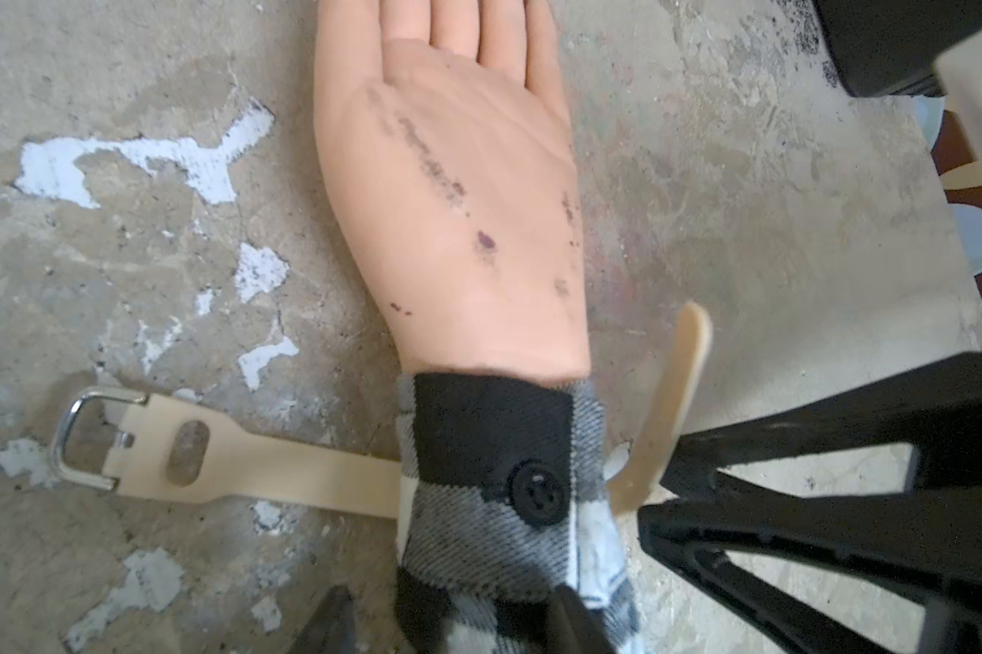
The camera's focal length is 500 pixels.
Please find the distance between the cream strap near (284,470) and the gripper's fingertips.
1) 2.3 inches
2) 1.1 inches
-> 1
